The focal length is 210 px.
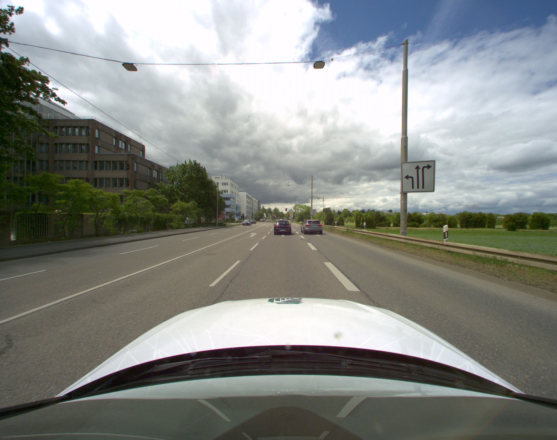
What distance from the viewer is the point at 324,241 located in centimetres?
1394

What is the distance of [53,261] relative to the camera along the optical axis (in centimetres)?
812

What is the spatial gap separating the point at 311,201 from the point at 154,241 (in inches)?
1322

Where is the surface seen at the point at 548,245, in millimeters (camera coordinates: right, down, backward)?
(24778, 2421, -19384)

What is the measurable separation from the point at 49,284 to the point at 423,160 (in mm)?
14294

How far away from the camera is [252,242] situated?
14024 millimetres

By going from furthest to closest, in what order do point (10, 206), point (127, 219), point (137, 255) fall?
point (127, 219) → point (10, 206) → point (137, 255)

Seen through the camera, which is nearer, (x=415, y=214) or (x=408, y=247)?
(x=408, y=247)

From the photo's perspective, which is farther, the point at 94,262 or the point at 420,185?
the point at 420,185

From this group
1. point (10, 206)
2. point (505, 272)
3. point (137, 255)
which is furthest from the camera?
point (10, 206)

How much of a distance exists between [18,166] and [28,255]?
24.5ft

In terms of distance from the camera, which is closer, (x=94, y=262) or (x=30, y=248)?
(x=94, y=262)

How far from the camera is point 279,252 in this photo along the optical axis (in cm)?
969

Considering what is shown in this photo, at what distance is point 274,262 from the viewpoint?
738 centimetres

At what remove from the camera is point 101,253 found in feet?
32.7

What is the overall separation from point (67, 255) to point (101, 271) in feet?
16.9

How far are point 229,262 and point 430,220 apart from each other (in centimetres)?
8205

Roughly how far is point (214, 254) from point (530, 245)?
2782cm

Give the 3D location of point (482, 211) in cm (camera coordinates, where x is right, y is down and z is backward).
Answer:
(6696, -238, -6955)

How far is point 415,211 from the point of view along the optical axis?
71.2 metres

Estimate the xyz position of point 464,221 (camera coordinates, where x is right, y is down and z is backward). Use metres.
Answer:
(61.42, 0.94, -70.30)

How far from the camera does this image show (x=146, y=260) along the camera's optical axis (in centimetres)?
801

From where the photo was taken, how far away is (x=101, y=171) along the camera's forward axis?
36790 millimetres
